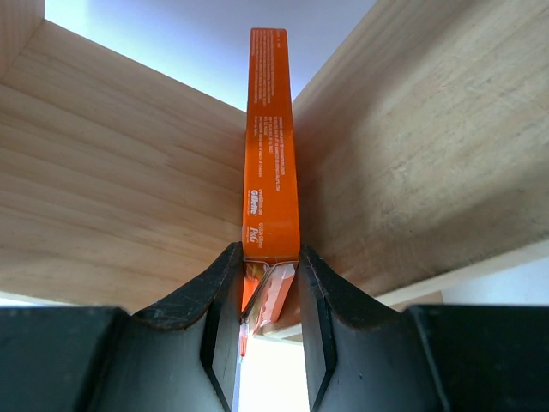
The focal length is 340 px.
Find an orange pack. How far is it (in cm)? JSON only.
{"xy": [271, 214], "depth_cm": 14.8}
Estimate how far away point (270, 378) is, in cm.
56.9
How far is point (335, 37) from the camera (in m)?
0.322
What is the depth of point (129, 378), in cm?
4.2
